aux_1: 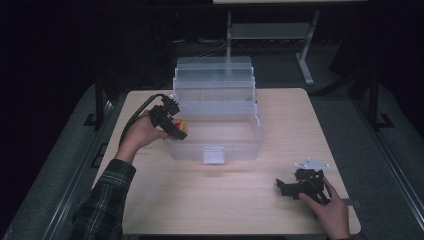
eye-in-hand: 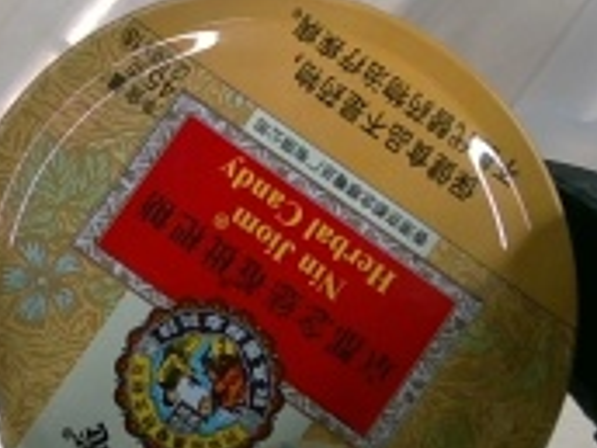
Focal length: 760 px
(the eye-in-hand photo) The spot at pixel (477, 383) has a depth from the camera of 84 mm.
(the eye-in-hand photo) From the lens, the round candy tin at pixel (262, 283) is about 80 mm away.
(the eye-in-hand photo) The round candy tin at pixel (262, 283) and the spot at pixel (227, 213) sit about 8 mm from each other.
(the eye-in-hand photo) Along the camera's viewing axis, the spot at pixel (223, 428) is 80 mm out.
